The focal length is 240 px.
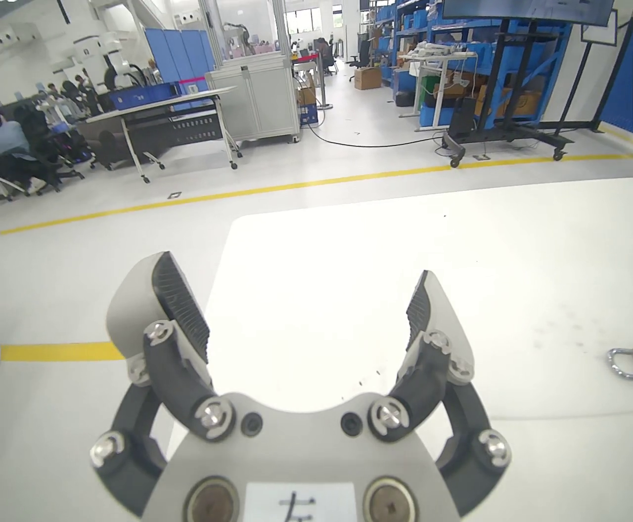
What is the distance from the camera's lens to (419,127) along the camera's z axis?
2908 millimetres

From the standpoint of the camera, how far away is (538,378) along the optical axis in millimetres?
229

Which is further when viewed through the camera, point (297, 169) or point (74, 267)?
point (297, 169)

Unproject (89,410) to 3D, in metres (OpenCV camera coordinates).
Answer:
(-0.941, 0.645, 0.940)

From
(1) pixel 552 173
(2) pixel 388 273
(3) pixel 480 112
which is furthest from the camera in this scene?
(3) pixel 480 112

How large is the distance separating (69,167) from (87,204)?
1.617 meters

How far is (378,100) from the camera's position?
4265 mm

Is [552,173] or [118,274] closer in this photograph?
[118,274]

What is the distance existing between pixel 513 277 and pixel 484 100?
8.260 feet

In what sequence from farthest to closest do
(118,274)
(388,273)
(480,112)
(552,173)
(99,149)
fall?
(99,149), (480,112), (552,173), (118,274), (388,273)

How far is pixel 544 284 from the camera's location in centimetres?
30.5

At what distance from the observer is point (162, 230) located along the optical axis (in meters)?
1.860

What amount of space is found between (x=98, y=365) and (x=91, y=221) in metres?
1.707

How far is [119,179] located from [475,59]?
13.731 ft

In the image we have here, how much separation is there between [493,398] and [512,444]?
41 mm

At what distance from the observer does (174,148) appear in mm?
3425

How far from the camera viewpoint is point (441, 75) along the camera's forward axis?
243.6cm

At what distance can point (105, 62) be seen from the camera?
2475 millimetres

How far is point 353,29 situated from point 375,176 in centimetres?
576.9

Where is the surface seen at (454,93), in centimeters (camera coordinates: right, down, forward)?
(160.6, -183.5, 246.1)

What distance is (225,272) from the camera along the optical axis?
0.391 metres

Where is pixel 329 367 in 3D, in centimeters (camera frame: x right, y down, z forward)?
(2.5, 12.2, 26.8)

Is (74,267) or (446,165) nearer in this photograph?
(74,267)
